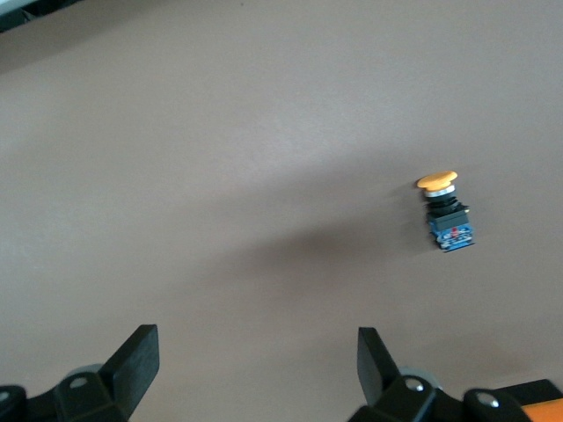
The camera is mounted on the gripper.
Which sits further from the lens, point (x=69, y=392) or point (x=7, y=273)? point (x=7, y=273)
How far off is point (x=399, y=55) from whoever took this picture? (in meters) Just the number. 0.354
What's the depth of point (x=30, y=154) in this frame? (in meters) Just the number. 0.412
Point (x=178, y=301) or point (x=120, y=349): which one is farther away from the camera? point (x=178, y=301)
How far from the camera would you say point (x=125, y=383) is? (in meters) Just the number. 0.119
